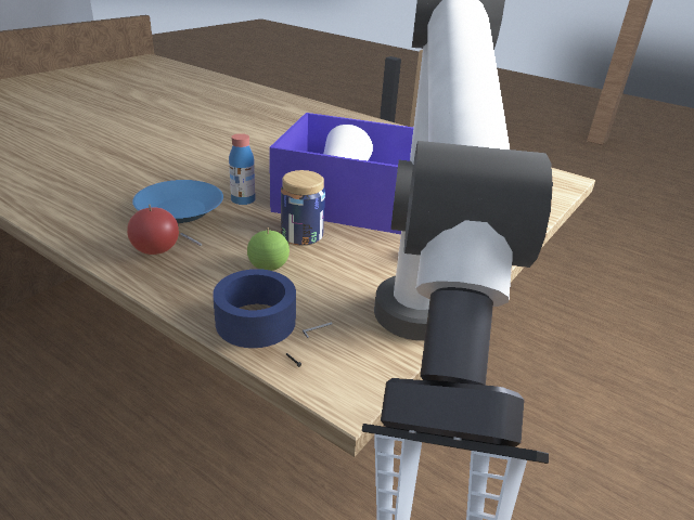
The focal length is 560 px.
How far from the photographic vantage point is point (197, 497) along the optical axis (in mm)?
1276

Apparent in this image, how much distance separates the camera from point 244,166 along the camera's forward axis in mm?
960

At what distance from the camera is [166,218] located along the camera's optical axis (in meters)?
0.82

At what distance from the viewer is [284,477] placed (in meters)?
1.33

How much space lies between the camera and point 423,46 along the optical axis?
0.63 metres

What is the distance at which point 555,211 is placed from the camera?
105.0 cm

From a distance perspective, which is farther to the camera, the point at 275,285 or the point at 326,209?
the point at 326,209

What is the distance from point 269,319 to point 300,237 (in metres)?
0.24

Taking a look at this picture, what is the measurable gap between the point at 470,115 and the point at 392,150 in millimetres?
649

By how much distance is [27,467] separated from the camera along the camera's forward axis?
131.6 cm

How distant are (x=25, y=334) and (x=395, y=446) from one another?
1172 millimetres

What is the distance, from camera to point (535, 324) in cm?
189.9

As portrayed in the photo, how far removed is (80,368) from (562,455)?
1345mm

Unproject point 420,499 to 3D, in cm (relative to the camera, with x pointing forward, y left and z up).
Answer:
(130.6, -17.2, -56.4)

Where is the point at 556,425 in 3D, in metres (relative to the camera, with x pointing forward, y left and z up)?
(1.525, -0.575, -0.454)

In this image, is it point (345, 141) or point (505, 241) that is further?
point (345, 141)

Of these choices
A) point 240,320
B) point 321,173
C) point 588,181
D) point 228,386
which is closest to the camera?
point 240,320
